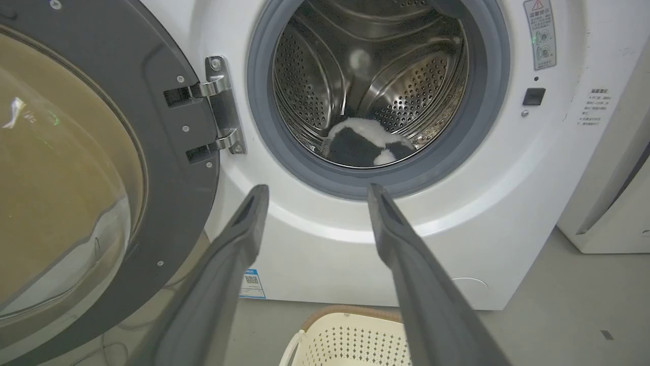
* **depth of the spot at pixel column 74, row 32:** 209 millimetres
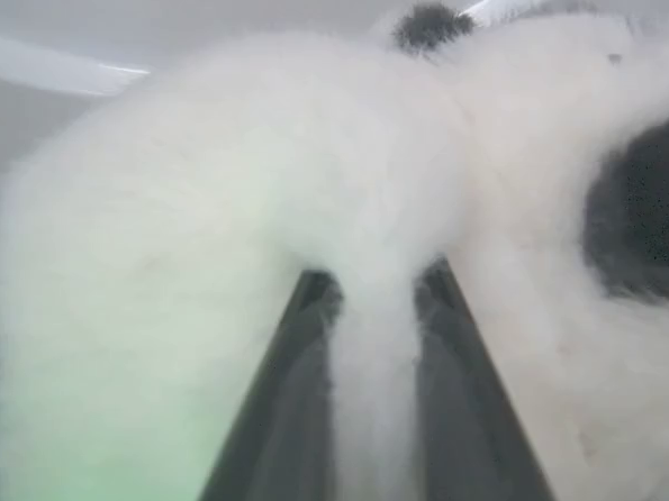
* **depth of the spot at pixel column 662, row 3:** 284 millimetres
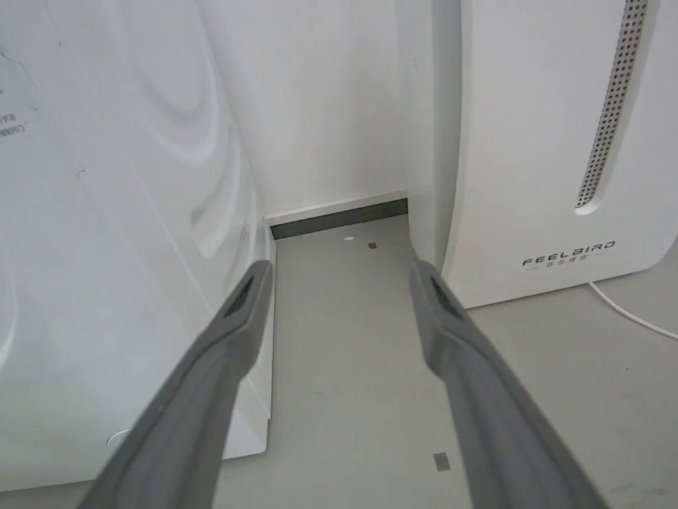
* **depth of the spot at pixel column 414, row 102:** 476 millimetres
